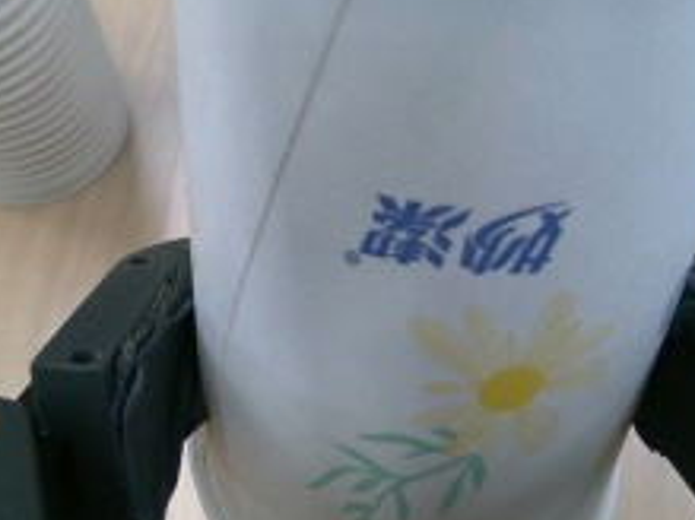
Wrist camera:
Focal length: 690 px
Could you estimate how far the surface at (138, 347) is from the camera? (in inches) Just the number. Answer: 3
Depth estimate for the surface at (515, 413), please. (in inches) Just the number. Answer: 3
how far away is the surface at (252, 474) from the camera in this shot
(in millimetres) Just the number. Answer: 86
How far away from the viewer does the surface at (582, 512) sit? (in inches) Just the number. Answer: 4
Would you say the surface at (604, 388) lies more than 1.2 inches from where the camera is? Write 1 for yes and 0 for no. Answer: 1
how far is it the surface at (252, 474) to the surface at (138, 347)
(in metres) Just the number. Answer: 0.02
